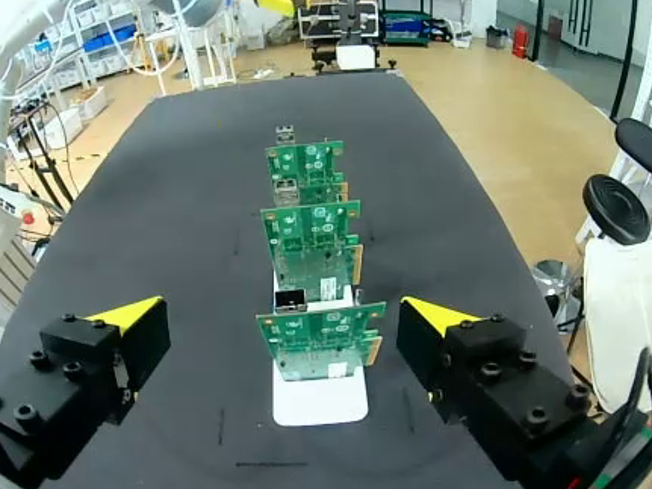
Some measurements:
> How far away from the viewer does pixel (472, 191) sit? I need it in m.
0.423 metres.
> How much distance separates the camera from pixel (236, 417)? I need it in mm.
Depth: 243 millimetres.
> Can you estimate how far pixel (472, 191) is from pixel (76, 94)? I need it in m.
They're about 4.271 metres apart.
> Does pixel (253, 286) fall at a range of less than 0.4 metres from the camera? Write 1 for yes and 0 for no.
1
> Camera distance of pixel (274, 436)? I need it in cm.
I'd estimate 23.4 centimetres.
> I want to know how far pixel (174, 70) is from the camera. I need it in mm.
Around 3013 millimetres.
